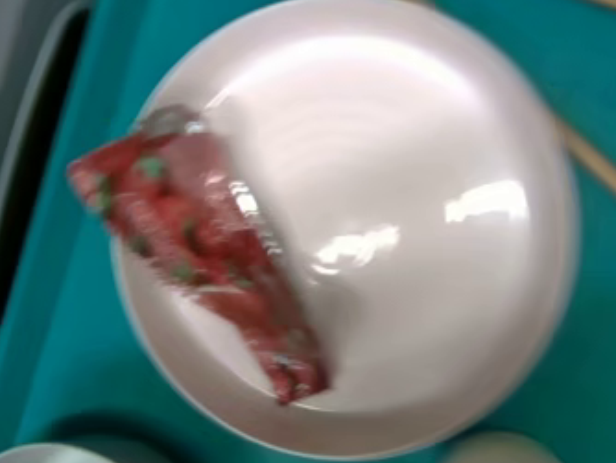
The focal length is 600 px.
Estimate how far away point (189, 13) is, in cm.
25.8
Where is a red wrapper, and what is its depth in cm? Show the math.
Pixel: (155, 181)
Opposite edges: (121, 140), (315, 336)
Size in the image = √((315 - 121)² + (336 - 140)²) = 276 px
Real size ≈ 11.0 cm
Distance = focal length × real size / size in the image = 600 × 11.0 / 276 = 23.9 cm
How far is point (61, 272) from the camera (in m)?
0.29
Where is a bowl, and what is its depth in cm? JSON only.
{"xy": [380, 118], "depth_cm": 24.2}
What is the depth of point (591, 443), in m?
0.25
